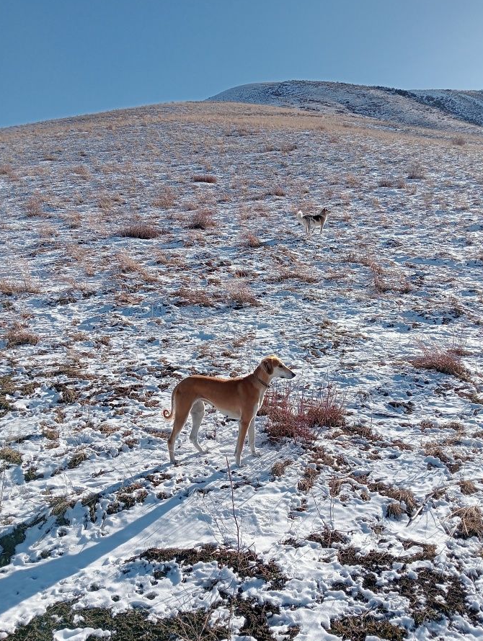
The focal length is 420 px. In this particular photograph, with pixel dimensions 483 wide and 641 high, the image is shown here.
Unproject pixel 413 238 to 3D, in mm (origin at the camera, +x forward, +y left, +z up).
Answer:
(14625, -6001, 2871)

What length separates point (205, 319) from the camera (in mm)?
9716

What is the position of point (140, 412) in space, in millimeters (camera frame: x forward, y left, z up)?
(6508, 1562, -1432)

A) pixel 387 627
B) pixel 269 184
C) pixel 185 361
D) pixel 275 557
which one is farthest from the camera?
pixel 269 184

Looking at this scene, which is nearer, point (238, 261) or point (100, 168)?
point (238, 261)

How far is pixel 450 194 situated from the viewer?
1897 centimetres

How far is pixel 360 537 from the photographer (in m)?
4.30

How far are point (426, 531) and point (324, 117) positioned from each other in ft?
156

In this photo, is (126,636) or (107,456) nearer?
(126,636)

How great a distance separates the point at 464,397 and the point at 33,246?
1323cm

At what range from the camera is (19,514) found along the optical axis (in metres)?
4.68

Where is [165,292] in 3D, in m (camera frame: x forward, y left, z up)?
(10.96, 1.97, 0.73)

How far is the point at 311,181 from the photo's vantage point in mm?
21780

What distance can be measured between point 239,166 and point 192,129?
12208mm

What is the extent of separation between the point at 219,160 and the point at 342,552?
961 inches

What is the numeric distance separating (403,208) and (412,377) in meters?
12.2

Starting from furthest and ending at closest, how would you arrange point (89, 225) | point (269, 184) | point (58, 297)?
point (269, 184)
point (89, 225)
point (58, 297)

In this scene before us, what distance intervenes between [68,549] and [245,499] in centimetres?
193

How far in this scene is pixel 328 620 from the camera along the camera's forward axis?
348 cm

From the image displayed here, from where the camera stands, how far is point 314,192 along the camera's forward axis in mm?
19958

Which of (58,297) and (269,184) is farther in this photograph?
(269,184)

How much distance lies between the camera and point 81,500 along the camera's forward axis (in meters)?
4.84

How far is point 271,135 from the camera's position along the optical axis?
31.5 metres
